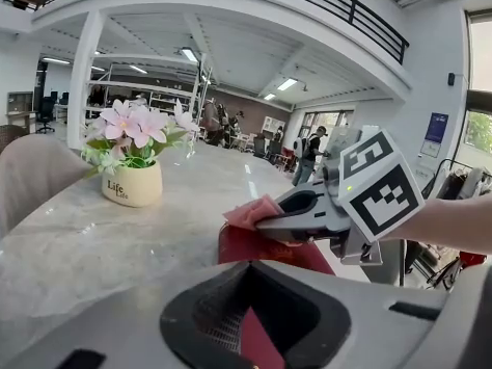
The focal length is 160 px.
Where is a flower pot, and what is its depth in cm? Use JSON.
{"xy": [131, 186], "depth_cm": 25.3}
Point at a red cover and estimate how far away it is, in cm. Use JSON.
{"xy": [239, 244], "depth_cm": 20.7}
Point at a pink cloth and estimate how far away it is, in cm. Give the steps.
Location: (243, 216)
Opposite edges: (232, 225), (276, 203)
Span in the image = √((276 - 232)² + (225 - 203)²) = 49 px
Real span ≈ 7.3 cm
Depth = focal length × real span / span in the image = 160 × 7.3 / 49 = 23.8 cm
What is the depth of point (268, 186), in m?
0.602
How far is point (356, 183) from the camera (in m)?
0.116
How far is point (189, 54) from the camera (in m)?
2.886
